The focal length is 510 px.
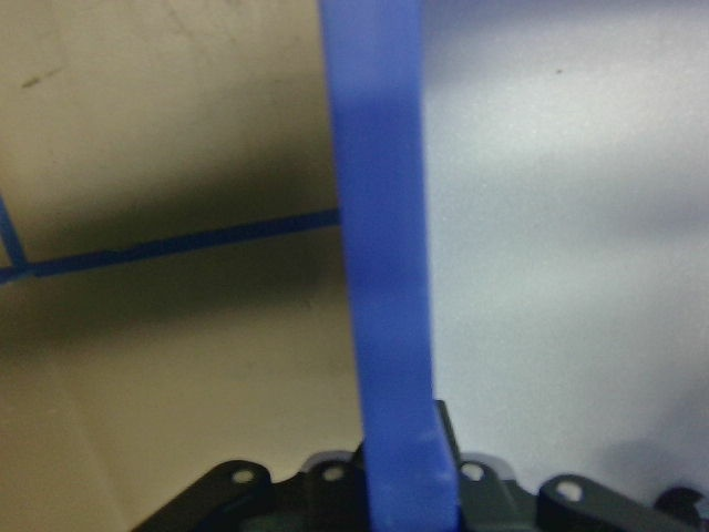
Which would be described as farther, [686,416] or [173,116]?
[686,416]

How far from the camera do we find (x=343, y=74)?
0.235 feet

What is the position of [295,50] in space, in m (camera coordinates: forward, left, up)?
(0.266, 0.033, 0.112)

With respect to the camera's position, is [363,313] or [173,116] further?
[173,116]

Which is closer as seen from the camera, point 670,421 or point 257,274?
point 257,274

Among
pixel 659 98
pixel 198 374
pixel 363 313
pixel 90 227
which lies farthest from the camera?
pixel 198 374

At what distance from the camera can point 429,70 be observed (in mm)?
268

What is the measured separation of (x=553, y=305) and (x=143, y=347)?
0.253 meters

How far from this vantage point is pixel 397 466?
0.312 ft

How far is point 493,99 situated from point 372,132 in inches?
8.67

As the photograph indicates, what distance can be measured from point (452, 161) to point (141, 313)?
0.675 feet

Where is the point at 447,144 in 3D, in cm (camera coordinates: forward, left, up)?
(28.0, -4.8, 6.7)

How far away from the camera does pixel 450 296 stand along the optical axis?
1.006 ft

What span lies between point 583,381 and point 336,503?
268mm

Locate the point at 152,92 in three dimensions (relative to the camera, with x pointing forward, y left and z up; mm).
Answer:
(273, 110, 93)

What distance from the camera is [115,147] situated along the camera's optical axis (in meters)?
0.282

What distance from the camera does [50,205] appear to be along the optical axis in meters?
0.291

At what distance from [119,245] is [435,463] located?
26.0cm

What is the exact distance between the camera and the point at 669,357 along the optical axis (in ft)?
1.044

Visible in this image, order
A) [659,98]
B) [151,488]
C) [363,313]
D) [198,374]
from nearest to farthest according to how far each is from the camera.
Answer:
[363,313] → [659,98] → [198,374] → [151,488]

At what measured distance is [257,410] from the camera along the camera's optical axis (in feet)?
1.097

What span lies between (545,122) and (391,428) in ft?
0.758

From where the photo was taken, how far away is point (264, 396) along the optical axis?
0.331 m
